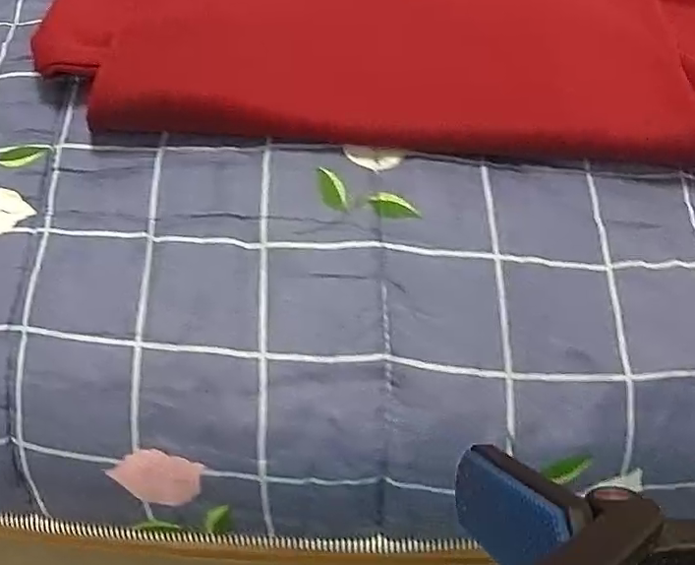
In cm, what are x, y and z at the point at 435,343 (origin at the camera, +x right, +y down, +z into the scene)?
(4.9, 3.3, 39.9)

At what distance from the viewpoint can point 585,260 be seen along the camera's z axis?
419 mm

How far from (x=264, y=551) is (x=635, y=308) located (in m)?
0.265

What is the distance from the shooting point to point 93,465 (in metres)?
0.385

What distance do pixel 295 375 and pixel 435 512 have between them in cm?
11.2

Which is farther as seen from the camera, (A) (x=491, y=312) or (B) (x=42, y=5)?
(B) (x=42, y=5)

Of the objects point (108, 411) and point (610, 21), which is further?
point (610, 21)

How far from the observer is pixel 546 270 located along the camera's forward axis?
1.366 feet

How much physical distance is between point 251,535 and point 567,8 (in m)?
0.417

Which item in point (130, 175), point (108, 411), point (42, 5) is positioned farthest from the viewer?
point (42, 5)

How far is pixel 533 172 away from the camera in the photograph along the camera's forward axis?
0.448m

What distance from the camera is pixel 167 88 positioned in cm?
43.6

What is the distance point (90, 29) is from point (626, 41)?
378mm

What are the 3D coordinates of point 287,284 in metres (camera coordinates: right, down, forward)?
(-0.034, 0.001, 0.414)

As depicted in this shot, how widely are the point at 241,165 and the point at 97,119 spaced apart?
98 millimetres

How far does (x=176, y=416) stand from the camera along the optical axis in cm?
38.4

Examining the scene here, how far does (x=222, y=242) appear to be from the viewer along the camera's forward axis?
1.391 ft

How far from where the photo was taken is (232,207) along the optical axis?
0.435 m

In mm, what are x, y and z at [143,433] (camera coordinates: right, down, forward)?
(-111, 83, 383)

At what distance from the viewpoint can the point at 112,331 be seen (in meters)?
0.398

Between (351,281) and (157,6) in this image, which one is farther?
(157,6)

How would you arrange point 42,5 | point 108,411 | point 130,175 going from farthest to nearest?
point 42,5 → point 130,175 → point 108,411

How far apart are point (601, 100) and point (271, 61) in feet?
0.711
